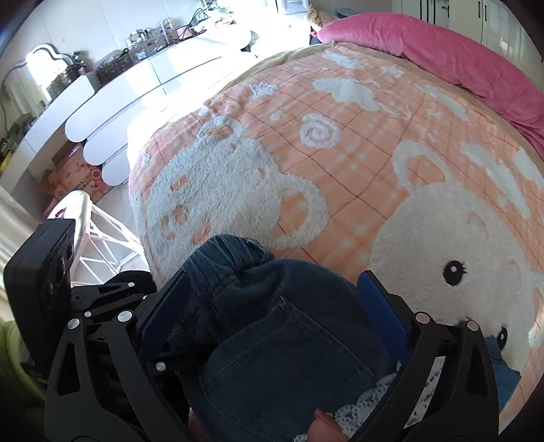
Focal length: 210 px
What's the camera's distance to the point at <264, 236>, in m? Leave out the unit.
0.193
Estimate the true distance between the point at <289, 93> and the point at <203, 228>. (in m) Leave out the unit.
0.281
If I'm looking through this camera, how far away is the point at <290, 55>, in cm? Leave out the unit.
46.5
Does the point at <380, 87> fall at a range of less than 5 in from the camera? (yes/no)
no
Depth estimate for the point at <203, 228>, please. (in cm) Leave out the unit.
20.8
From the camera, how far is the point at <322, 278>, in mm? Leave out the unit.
129
